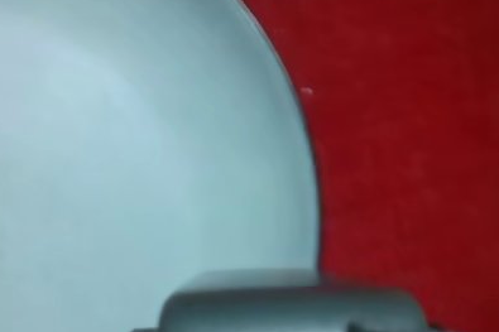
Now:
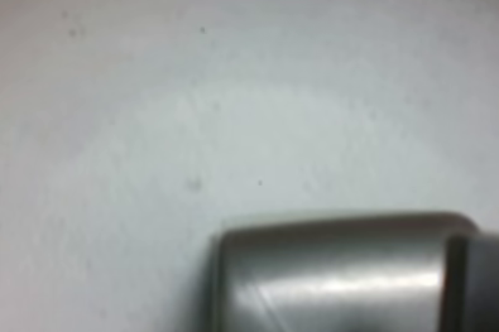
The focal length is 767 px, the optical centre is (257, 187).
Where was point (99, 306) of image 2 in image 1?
out of view
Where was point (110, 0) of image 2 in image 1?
out of view
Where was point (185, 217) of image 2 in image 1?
out of view
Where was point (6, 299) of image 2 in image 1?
out of view
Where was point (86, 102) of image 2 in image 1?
out of view
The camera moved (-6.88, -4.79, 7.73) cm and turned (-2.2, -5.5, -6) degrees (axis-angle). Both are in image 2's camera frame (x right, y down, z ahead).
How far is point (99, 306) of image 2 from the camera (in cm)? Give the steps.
In image 1: out of view, so can't triangulate
Estimated depth ≈ 18.5 cm
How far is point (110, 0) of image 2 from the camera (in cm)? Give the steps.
In image 1: out of view, so can't triangulate
Estimated depth ≈ 18.0 cm
